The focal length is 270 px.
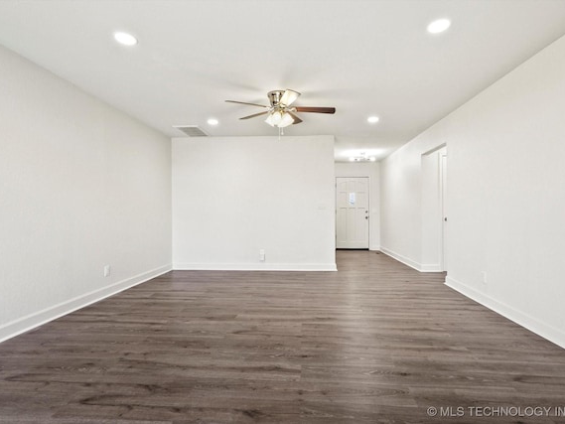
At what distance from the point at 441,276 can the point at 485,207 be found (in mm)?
1837

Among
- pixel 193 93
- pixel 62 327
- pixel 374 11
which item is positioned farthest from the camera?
pixel 193 93

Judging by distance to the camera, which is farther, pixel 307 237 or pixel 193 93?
pixel 307 237

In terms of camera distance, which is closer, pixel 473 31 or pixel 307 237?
pixel 473 31

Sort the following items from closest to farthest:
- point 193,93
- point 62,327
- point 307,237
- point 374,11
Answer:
point 374,11, point 62,327, point 193,93, point 307,237

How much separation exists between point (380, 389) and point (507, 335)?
5.09 ft

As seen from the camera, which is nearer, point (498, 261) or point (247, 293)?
point (498, 261)

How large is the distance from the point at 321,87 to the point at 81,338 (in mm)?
3352

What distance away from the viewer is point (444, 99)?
3347 mm

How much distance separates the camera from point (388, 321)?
8.82ft

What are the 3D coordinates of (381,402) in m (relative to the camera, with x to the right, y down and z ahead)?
(0.56, 1.08, 1.53)

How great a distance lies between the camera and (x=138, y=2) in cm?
185

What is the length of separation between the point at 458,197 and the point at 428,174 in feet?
4.11

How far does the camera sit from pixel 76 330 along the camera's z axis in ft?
8.44

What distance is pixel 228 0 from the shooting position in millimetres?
1815

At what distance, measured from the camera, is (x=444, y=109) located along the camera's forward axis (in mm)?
3689

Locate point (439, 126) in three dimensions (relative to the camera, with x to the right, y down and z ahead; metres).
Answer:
(2.44, -1.32, 4.17)

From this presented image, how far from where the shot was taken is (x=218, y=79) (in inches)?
115

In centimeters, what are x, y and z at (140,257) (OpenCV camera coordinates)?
(-221, 71, 433)

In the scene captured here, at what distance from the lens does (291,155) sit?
16.7 ft

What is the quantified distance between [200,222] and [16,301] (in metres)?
2.92

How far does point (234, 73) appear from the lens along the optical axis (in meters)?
2.78

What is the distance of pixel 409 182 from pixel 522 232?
3.00 meters
